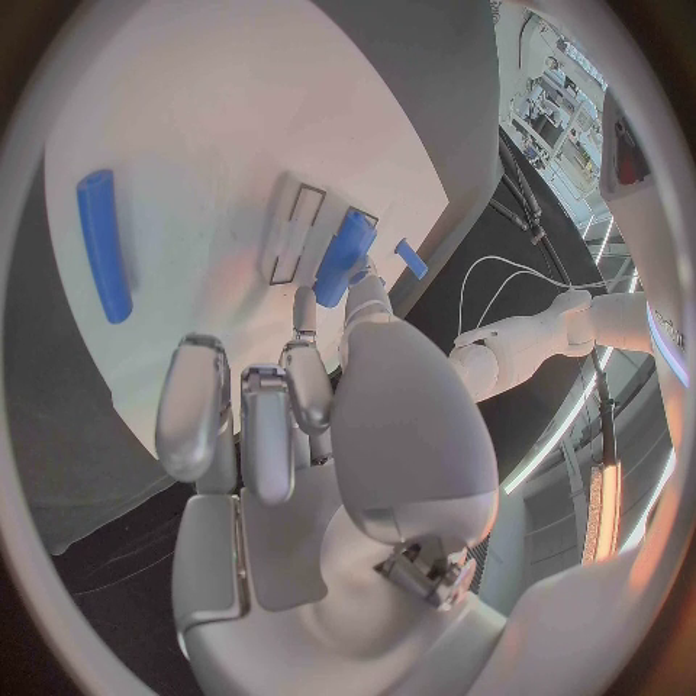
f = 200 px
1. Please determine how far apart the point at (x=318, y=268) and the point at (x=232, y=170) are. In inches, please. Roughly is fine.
roughly 3 in
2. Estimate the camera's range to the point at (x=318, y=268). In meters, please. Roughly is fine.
The depth is 0.14 m.
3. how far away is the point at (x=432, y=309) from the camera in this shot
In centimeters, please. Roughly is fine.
Roughly 70 cm from the viewpoint.
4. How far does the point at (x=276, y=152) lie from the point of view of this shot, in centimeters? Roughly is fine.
It's 7 cm away.
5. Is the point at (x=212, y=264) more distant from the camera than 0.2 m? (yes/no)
No
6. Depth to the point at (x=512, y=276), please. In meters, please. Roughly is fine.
That's 0.50 m.
